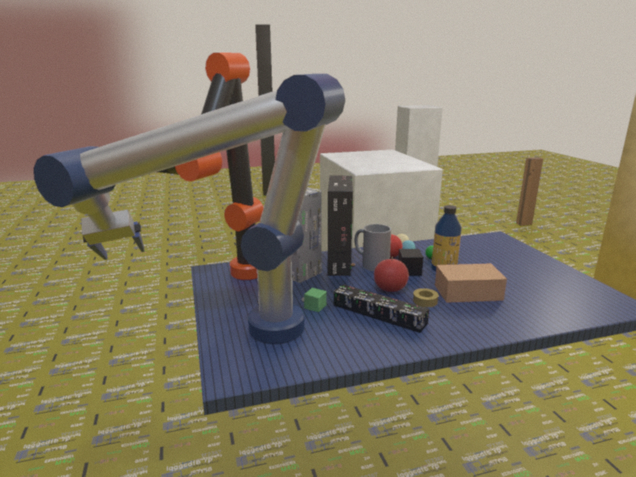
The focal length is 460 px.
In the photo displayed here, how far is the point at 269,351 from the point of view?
850mm

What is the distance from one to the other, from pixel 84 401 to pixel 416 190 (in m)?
1.631

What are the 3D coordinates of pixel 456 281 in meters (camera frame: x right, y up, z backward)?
(0.301, -0.094, -1.007)

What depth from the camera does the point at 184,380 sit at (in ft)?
5.913

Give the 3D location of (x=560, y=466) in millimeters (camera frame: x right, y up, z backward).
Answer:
(739, -695, -1415)

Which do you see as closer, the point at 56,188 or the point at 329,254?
the point at 56,188

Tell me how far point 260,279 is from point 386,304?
0.875ft

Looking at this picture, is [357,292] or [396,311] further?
[357,292]

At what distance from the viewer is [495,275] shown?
1028mm

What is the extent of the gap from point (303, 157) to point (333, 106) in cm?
9.3

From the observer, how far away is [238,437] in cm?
152.6

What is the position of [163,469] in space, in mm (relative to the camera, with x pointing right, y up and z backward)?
(-469, -701, -1407)

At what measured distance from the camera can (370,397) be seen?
5.610ft

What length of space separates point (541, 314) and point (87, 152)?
3.023ft

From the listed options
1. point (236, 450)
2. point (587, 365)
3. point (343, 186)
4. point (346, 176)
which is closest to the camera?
point (343, 186)

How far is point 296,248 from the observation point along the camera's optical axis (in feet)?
2.825

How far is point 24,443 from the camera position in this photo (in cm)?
150.5

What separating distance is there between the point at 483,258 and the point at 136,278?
2056 millimetres

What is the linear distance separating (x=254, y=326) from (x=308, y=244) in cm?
29.2

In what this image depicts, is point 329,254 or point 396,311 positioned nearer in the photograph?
point 396,311

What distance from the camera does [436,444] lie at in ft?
4.906

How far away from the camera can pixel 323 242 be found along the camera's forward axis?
2.677 m

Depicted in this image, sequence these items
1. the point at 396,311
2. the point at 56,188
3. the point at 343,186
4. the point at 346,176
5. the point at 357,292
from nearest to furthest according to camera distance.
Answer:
the point at 56,188 → the point at 396,311 → the point at 357,292 → the point at 343,186 → the point at 346,176
